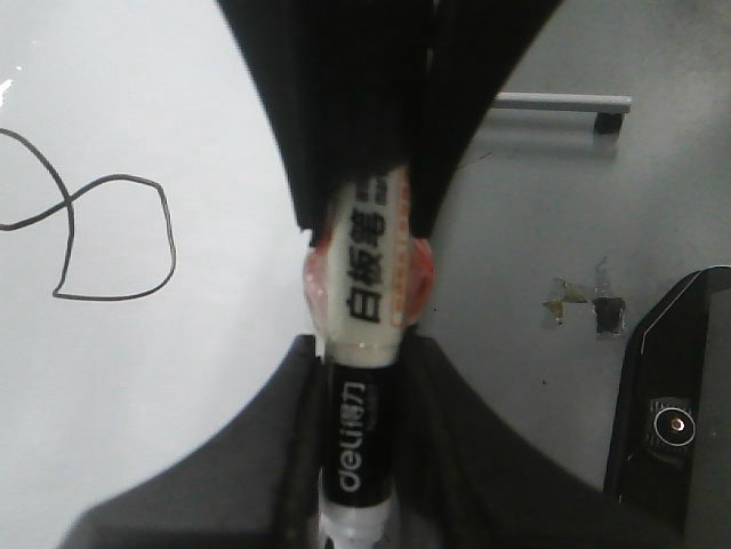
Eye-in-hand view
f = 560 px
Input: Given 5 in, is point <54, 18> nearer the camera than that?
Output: no
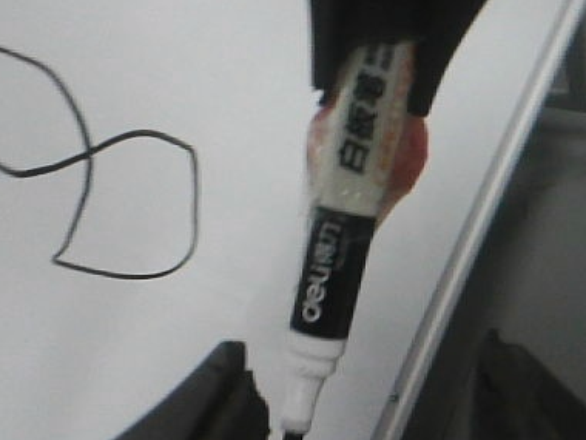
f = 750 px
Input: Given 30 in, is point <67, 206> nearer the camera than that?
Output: yes
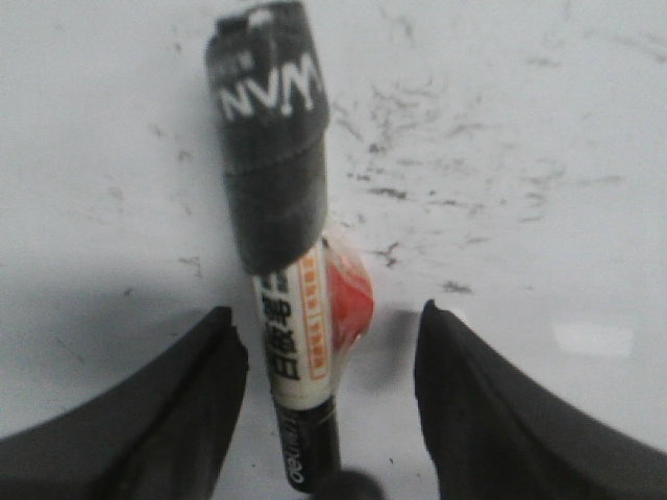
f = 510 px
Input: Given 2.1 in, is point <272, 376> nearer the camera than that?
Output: no
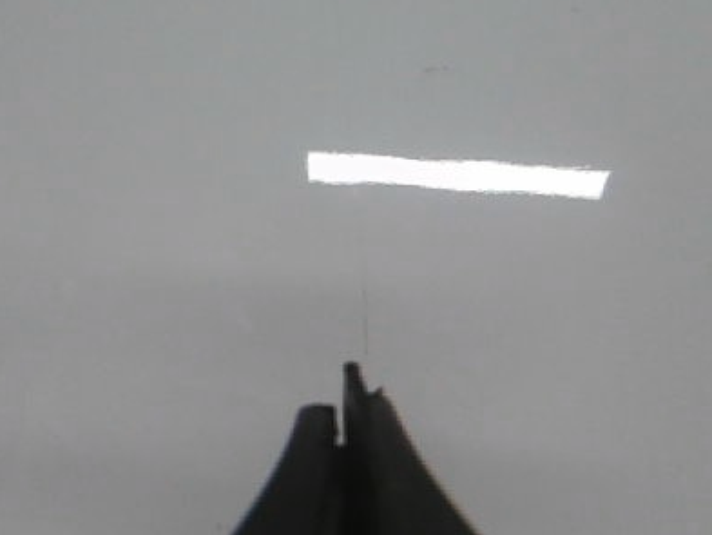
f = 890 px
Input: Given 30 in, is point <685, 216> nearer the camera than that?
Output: yes
